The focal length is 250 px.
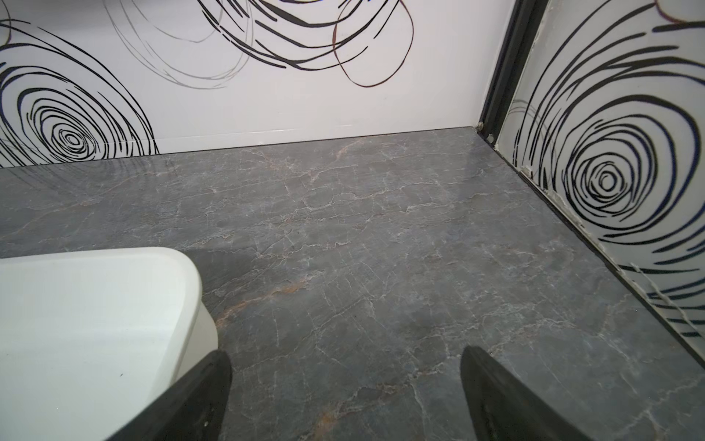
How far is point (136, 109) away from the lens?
0.427 m

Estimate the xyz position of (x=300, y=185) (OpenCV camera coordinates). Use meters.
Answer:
(-0.061, -0.044, 0.337)

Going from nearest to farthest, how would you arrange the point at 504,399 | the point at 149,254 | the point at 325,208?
the point at 504,399 → the point at 149,254 → the point at 325,208

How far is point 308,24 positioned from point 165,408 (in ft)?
1.426

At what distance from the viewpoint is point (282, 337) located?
0.195 m

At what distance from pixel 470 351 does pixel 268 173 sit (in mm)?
333

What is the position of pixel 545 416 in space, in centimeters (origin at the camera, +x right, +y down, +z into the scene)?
(5.0, 4.6, 6.2)

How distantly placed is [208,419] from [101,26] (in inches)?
20.72

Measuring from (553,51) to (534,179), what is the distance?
0.161 metres

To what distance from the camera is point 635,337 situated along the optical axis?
0.588 feet

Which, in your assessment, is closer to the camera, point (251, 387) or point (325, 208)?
point (251, 387)

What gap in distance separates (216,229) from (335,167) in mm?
176

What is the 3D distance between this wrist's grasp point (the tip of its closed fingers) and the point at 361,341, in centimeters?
10.1

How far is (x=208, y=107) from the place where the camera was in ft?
1.398

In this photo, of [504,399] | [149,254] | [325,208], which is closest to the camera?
[504,399]

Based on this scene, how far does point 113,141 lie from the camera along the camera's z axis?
1.498ft

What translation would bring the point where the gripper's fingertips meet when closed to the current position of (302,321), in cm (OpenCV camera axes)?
(-3.6, 2.7, 10.8)

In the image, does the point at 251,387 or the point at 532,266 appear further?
the point at 532,266

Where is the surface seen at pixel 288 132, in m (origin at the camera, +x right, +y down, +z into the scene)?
(-0.105, -0.149, 0.453)

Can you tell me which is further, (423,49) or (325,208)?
(423,49)

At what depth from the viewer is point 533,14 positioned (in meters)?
0.345

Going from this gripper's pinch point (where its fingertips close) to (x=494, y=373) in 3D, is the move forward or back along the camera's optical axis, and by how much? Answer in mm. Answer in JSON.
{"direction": "back", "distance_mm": 17}

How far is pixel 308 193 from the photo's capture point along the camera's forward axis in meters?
0.324

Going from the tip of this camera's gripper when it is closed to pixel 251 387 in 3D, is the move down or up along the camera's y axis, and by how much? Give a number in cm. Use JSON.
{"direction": "down", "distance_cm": 5.9}

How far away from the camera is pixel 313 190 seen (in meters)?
0.328

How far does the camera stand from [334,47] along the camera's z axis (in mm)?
381

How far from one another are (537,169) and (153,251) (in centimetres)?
47.5
